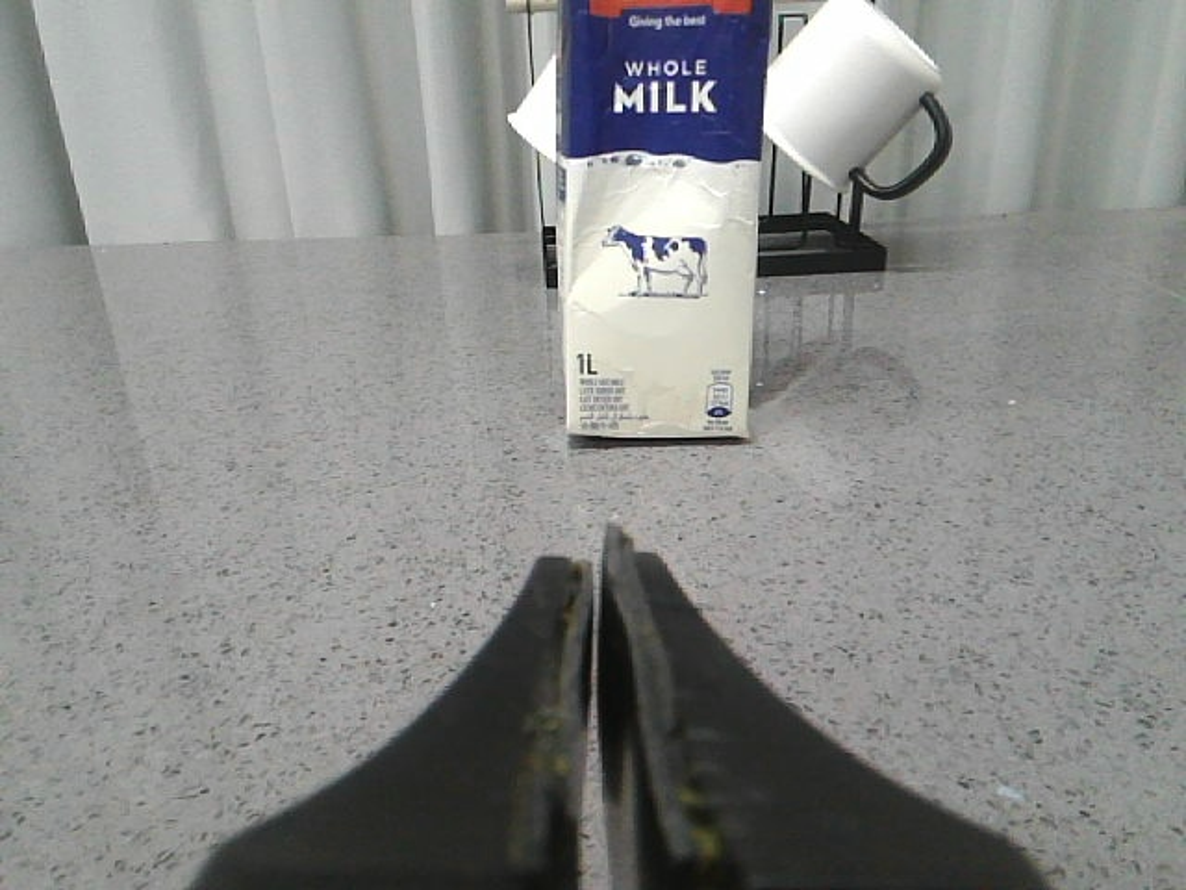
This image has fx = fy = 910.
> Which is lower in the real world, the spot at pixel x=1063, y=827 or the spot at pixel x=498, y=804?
The spot at pixel x=1063, y=827
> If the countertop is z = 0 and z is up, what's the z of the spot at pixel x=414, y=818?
Approx. 10.8 centimeters
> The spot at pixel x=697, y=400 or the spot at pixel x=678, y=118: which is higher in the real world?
The spot at pixel x=678, y=118
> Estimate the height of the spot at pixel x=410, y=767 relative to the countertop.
Approx. 10.6 centimeters
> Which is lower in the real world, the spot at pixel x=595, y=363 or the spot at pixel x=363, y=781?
The spot at pixel x=595, y=363
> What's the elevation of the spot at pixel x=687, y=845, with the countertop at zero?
Approx. 10.4 centimeters
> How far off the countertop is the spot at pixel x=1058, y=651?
Approx. 0.0 centimeters
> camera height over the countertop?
Approx. 15.6 centimeters
